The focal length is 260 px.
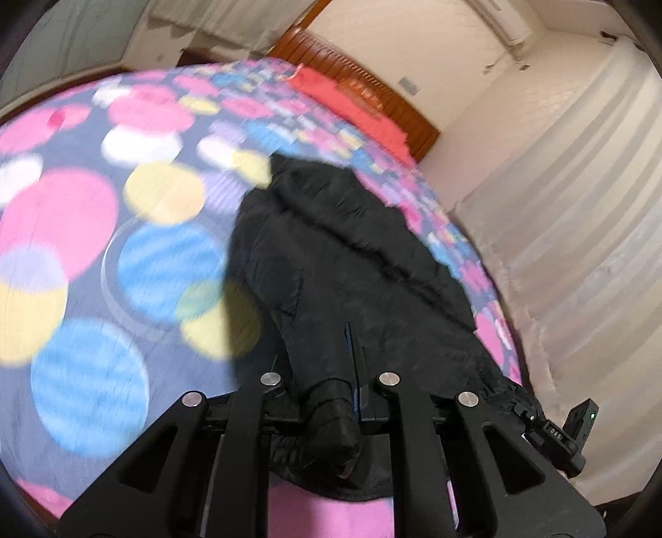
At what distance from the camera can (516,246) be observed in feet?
2.950

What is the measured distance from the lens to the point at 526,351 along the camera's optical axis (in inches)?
25.15

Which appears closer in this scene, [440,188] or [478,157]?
[478,157]

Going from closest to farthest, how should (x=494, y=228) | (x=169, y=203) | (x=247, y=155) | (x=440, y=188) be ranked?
1. (x=169, y=203)
2. (x=247, y=155)
3. (x=494, y=228)
4. (x=440, y=188)

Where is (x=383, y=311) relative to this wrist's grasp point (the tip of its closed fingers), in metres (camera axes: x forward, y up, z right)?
(0.224, -0.027, 0.073)

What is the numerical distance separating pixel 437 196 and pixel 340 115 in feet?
2.657

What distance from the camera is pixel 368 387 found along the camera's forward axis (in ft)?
0.251

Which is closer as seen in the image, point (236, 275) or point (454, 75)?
point (236, 275)

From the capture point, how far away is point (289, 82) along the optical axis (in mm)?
1191

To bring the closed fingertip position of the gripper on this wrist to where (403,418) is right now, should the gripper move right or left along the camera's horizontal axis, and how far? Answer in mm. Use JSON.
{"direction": "right", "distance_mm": 19}

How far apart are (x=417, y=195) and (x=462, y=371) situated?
0.921 metres

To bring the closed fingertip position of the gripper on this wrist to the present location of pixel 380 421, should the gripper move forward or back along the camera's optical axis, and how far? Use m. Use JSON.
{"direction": "back", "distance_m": 0.066}

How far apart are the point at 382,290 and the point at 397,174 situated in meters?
0.898

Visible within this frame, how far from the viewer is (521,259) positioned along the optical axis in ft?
2.802

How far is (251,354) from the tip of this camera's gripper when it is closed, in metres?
0.113

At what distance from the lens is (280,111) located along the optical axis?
709 millimetres

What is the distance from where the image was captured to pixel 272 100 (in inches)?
29.39

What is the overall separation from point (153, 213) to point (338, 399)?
26.1cm

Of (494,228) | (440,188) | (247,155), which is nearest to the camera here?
(247,155)

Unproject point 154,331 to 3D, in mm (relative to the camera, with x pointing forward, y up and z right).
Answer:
(162, -50, -141)

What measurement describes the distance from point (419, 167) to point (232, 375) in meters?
2.103

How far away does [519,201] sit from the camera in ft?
3.088

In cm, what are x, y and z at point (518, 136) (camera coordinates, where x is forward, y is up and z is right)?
(107.0, 78.5, 111.1)

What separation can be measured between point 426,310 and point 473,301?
0.379 meters

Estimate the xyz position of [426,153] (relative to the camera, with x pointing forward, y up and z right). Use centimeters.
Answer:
(188.3, 95.8, 79.1)

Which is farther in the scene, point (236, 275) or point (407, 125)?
point (407, 125)

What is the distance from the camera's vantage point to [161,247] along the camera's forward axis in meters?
0.207
